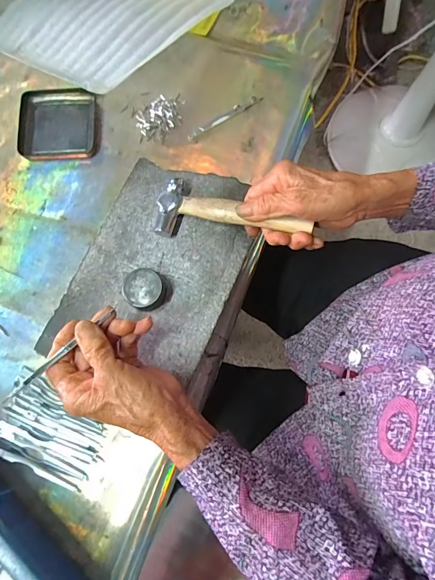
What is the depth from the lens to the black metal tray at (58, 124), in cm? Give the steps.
Opposite edges: (18, 124), (99, 124)
Real size parallel to the image plane: about 10.6 cm
Apparent size = 99 - 18 = 81 px
Focal length: about 360 px
Distance = focal length * real size / apparent size = 360 * 10.6 / 81 = 47.1 cm
